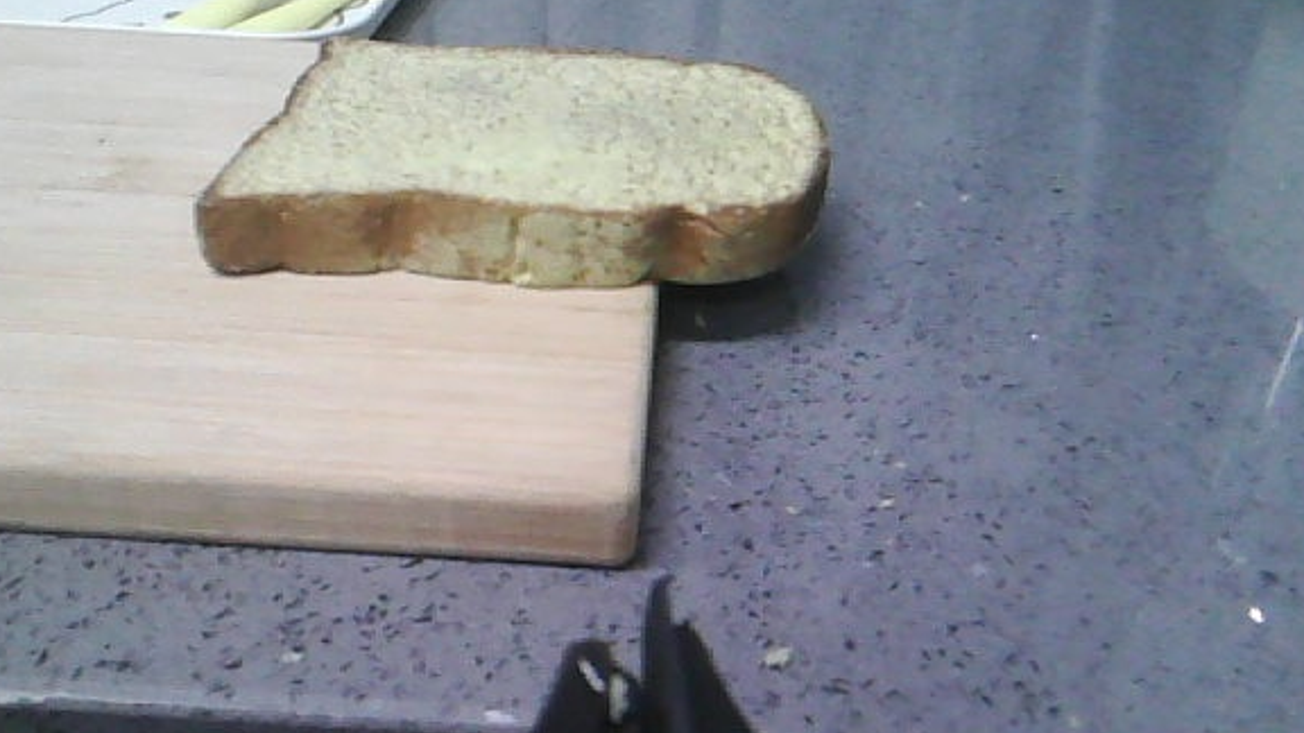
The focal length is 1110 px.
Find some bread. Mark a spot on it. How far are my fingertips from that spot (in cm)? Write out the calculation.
Where the fingertips would meet: at (644, 723), depth ≈ 11.7 cm
Bread: at (528, 166), depth ≈ 26.9 cm
Forward = object depth - fingertip depth = 26.9 - 11.7 = 15.2 cm
Right of the fingertips ≈ -2.4 cm
Down from the fingertips ≈ -9.3 cm
Total distance = √(forward² + right² + down²) = √(15.2² + (-2.4)² + (-9.3)²) = 18.0 cm
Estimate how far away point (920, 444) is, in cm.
23.4
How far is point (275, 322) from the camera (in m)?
0.24
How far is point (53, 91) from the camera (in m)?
0.34
